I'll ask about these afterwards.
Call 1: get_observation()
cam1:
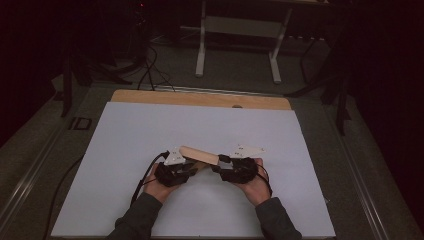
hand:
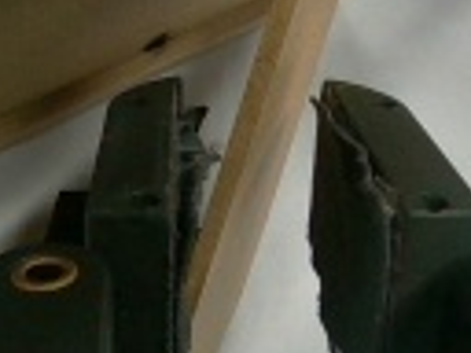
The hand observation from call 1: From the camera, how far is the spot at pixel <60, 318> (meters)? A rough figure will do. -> 0.06 metres
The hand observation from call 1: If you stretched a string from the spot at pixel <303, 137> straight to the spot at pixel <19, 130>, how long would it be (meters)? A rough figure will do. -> 0.05 metres
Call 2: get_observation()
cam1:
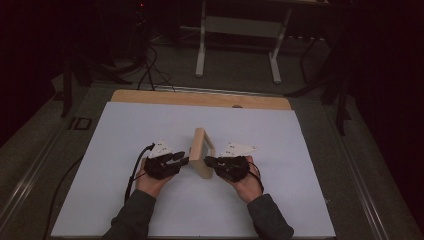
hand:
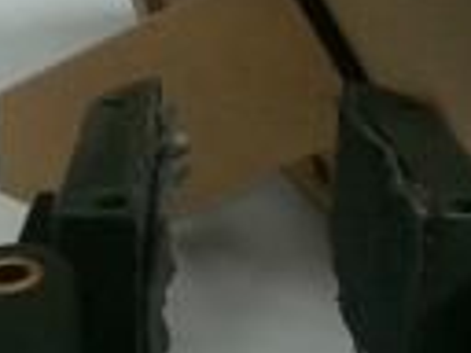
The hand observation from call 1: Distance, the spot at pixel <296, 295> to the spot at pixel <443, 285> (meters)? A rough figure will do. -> 0.07 metres
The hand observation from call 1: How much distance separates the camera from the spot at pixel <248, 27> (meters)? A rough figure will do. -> 0.17 metres
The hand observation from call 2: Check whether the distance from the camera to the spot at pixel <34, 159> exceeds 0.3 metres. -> no
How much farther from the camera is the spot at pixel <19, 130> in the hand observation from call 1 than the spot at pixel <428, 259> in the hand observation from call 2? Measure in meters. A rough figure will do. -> 0.07 metres
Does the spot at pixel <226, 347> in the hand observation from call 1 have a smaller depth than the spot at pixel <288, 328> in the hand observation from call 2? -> yes
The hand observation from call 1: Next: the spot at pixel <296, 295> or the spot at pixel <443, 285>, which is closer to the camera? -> the spot at pixel <443, 285>
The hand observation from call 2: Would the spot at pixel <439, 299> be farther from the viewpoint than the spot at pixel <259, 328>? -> no
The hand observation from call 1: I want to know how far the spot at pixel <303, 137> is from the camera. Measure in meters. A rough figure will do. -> 0.16 metres
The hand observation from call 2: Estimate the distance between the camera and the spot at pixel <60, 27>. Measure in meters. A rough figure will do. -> 0.22 metres
